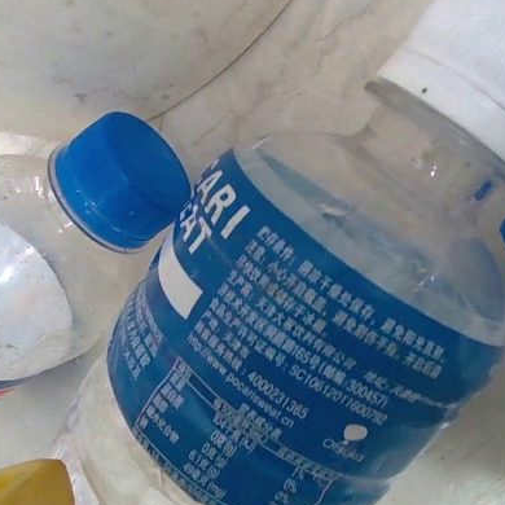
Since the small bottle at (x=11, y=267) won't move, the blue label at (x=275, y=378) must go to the left in the image to meet it.
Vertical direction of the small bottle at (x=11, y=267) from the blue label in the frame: up
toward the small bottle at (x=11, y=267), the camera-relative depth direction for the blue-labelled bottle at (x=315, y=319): farther
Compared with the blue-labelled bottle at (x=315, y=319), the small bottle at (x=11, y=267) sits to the left in the photo.
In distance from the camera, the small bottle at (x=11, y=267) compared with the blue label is farther.
